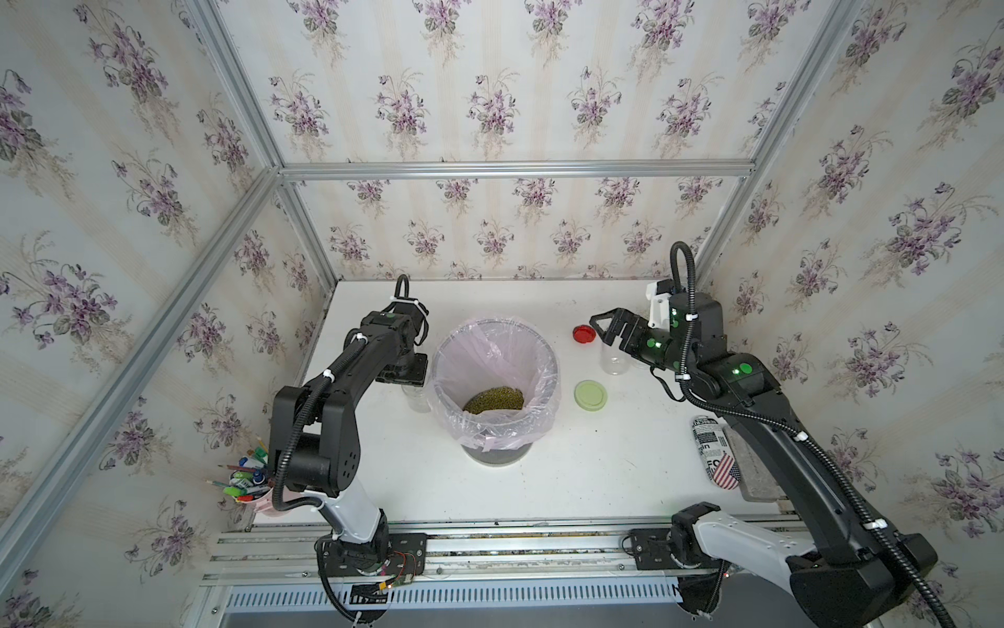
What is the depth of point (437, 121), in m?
0.911
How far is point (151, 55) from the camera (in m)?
0.629
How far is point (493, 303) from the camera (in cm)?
119.2
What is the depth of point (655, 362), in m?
0.614
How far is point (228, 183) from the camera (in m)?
0.809
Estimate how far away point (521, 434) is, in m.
0.626
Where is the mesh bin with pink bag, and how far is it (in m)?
(494, 388), 0.952 m
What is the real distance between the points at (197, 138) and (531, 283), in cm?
89.7
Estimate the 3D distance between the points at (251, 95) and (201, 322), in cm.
49.6
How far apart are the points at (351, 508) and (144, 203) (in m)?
0.592
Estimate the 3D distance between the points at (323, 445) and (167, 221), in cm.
52.5
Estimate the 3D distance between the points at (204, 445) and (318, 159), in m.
0.688
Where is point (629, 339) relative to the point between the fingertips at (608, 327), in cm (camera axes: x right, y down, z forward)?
0.5, 1.7, -10.8
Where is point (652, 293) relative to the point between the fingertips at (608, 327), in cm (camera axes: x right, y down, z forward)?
5.7, -6.0, -7.4
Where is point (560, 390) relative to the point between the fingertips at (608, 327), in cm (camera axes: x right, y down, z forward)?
-9.8, 11.4, -4.0
